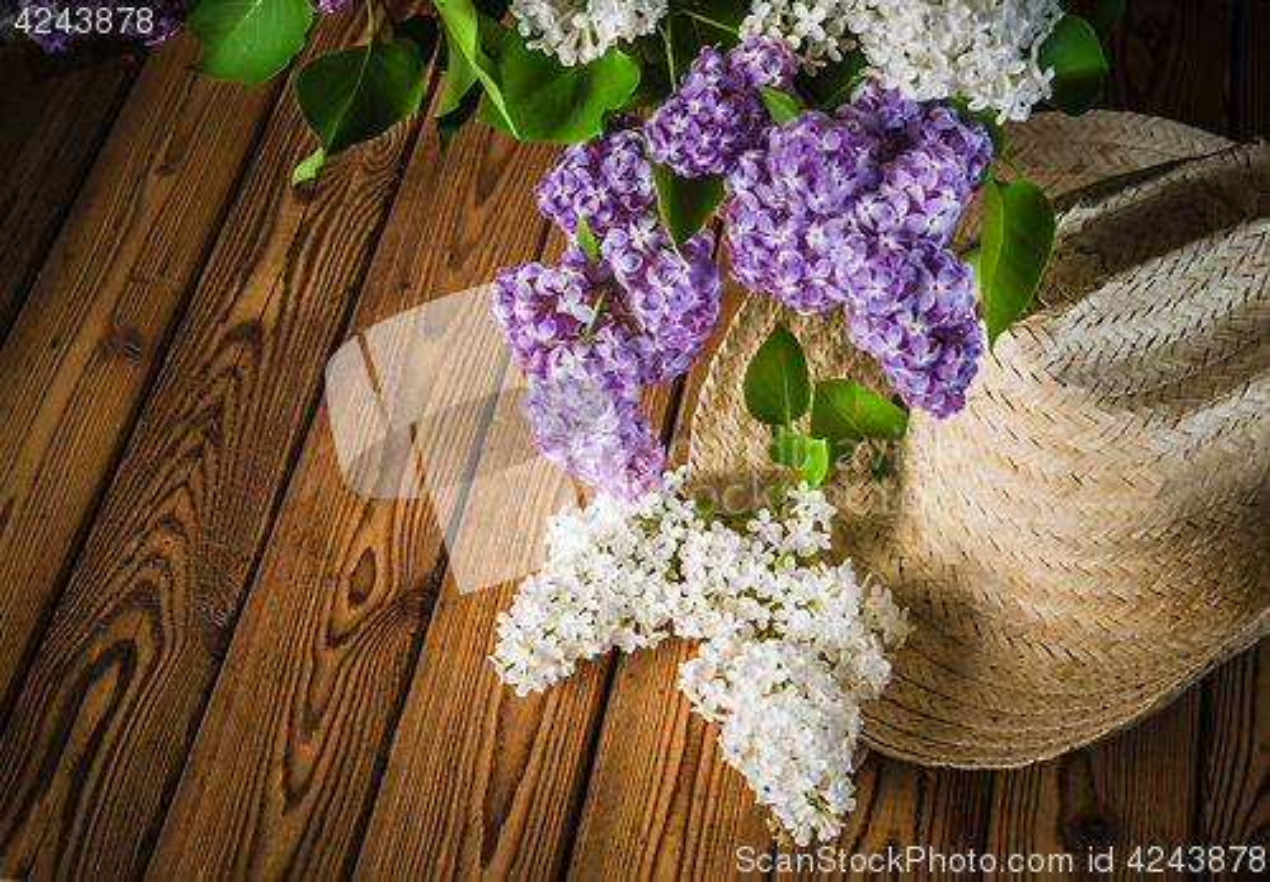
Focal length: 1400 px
<question>What is the maximum extent of the green leaf near 1012,247? Use mm.</question>
<answer>approx. 69 millimeters</answer>
<question>Please work out how wide the purple lilac flower near 869,232 is. Use mm.</question>
<answer>approx. 107 millimeters</answer>
<question>From where this photo was taken, how far away is the green leaf near 1012,247? Use mm.</question>
<answer>approx. 573 millimeters</answer>
